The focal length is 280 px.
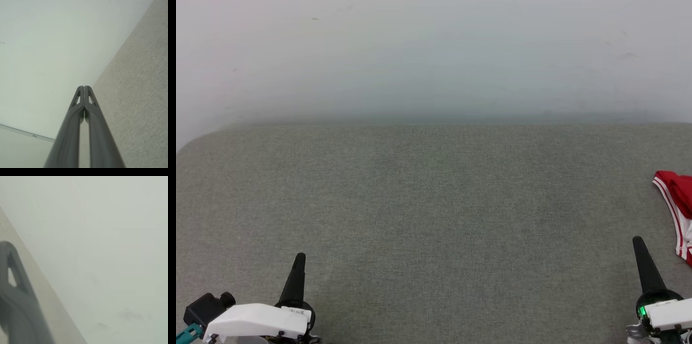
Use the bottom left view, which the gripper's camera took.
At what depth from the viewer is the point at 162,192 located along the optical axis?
27.40 inches

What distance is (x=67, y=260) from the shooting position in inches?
31.71

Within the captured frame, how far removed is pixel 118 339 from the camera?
3.488ft

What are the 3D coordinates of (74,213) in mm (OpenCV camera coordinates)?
(-22, -116, 705)

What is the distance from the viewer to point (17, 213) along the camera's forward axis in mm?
682

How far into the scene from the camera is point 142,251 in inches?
31.81

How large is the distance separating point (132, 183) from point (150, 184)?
4.0 centimetres

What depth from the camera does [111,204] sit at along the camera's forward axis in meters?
0.702

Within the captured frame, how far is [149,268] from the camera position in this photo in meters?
0.853

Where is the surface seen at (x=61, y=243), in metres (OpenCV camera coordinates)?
(-0.061, -0.043, 0.764)

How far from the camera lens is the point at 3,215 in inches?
16.18

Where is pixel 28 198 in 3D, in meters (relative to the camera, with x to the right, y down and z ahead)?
(-0.131, -0.149, 0.659)

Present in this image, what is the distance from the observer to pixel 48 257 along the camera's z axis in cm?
78.9

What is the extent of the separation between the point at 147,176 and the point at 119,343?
635 millimetres
